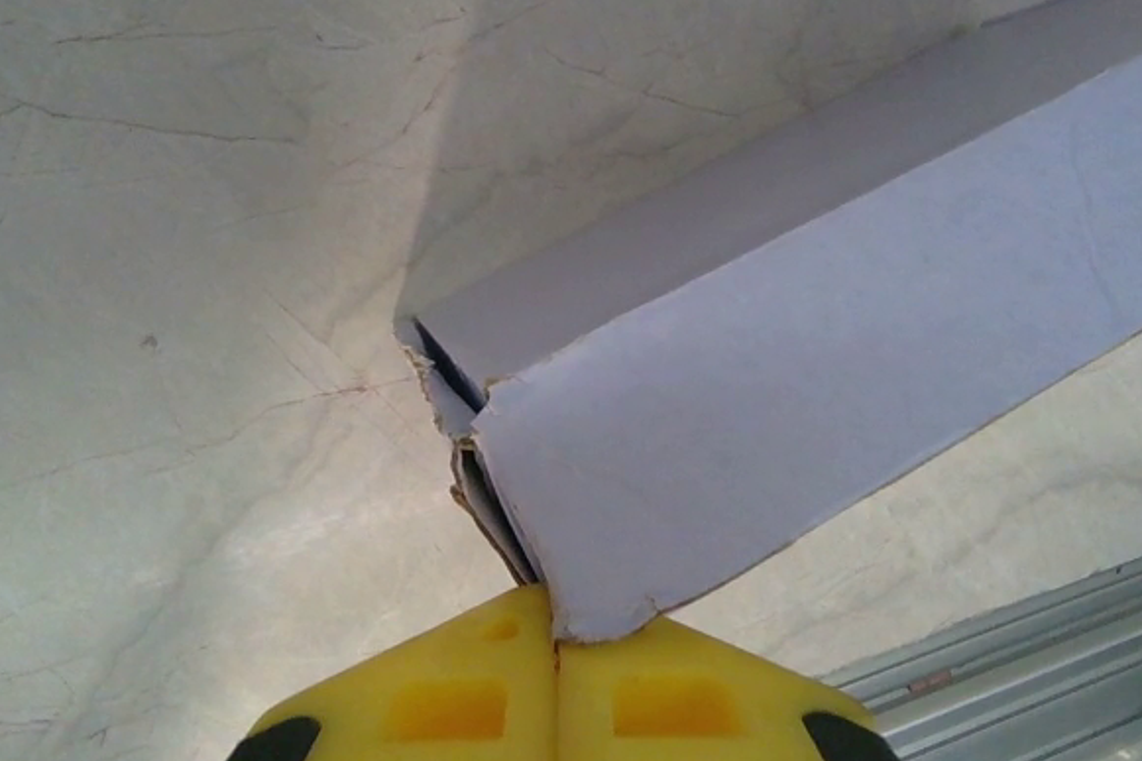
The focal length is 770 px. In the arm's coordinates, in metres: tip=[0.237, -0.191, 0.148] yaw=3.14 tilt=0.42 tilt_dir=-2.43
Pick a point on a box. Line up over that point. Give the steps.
Box: pixel (669, 392)
Spot straight below the gripper: (404, 386)
Offset right in the image ≈ 0.010 m
Offset up in the image ≈ 0.030 m
Image right, in the arm's axes = (cos(yaw), sin(yaw)) = (cos(3.14), sin(3.14)) = (-1.000, 0.002)
Image up, in the arm's axes = (-sin(yaw), cos(yaw)) = (-0.002, -1.000)
Move = offset right × image right + offset up × image up = 0.010 × (-1.000, 0.002) + 0.030 × (-0.002, -1.000) = (-0.010, -0.030) m
New position = tip + move = (0.237, -0.191) + (-0.010, -0.030) = (0.227, -0.221) m
Distance to move = √((-0.010)² + (-0.030)²) = 0.032 m
Lined up already (within 0.02 m)? 0.032 ≥ 0.02, so no
